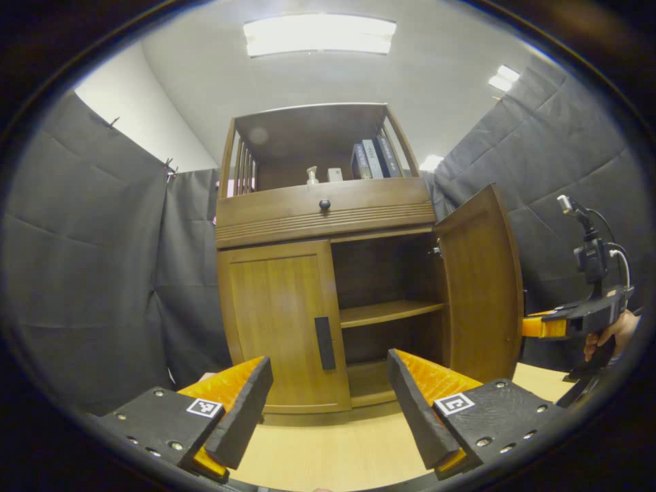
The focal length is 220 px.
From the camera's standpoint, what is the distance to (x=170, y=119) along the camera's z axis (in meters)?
1.327

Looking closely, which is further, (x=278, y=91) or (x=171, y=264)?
(x=278, y=91)

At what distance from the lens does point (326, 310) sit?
47.0cm

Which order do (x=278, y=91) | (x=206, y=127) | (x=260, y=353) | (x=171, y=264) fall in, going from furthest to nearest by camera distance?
(x=206, y=127) → (x=278, y=91) → (x=171, y=264) → (x=260, y=353)

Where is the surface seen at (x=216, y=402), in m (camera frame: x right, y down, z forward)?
(-0.057, 0.091, 0.073)

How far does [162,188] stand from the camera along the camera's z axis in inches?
41.52

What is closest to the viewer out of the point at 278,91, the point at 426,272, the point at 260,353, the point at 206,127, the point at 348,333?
the point at 260,353

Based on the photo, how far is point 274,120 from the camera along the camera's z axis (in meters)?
0.722

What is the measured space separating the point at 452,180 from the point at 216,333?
1755 mm

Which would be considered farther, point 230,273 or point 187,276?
point 187,276

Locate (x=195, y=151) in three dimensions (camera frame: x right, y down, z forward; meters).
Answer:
(-1.462, -1.198, 1.878)

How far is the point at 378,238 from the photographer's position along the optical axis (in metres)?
0.531

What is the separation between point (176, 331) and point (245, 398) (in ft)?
3.716

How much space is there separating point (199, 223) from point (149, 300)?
22.35 inches

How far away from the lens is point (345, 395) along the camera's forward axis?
1.400 ft

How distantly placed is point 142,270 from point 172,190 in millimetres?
626

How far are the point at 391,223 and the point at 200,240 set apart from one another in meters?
1.025

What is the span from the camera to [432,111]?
5.923 ft

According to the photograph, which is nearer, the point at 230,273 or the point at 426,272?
the point at 230,273

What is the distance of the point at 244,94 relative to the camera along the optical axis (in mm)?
1504

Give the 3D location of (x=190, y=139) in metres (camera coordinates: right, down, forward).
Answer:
(-1.492, -1.332, 1.777)

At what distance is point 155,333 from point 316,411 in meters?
0.879

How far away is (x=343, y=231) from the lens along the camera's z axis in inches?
19.98
